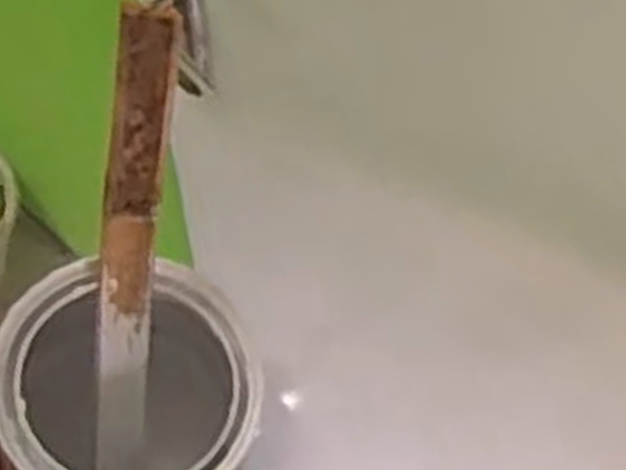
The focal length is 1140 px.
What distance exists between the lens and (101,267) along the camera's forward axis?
46.0 centimetres

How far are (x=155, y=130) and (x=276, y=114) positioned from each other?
1.303 ft

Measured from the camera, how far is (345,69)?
0.763 meters

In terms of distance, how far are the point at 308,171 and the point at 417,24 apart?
0.617 feet

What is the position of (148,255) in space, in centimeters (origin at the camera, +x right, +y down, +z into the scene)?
(-6.5, 0.8, 45.3)

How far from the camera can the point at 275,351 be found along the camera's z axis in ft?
4.615

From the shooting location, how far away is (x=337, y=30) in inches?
29.93

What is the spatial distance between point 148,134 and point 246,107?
0.410 m

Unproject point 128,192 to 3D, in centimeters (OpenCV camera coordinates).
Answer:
(-7.0, -1.6, 43.4)

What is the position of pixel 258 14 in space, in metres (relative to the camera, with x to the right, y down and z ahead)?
(-0.037, -0.150, 0.787)

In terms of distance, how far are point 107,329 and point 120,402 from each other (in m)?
0.039

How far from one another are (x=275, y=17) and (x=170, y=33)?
1.290ft

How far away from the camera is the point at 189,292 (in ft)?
1.547

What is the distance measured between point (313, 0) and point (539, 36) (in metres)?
0.261

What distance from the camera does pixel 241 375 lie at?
0.464m

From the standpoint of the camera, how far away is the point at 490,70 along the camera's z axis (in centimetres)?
60.0

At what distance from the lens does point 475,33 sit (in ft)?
1.972

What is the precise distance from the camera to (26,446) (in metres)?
0.431

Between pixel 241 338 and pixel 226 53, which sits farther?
pixel 226 53
